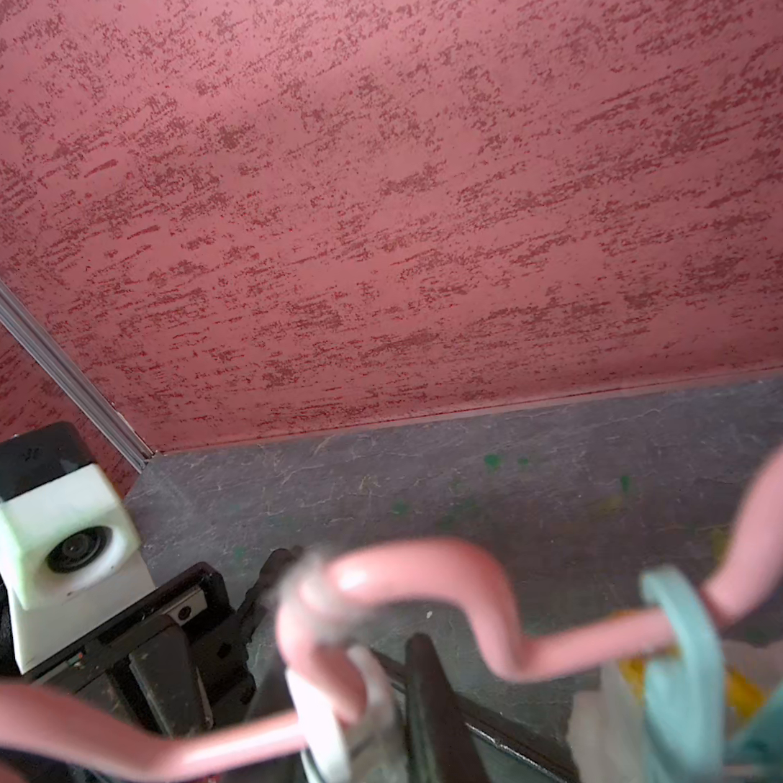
Sideways, where's the white clothespin located at 332,730 compared to the fingertips? Use a full sentence.
The lateral move that lines the hand up with the white clothespin located at 332,730 is 0.4 cm to the left.
Camera-to-white clothespin located at 332,730 range? Use a full sentence.
The distance between the camera and the white clothespin located at 332,730 comes out to 6.9 cm.
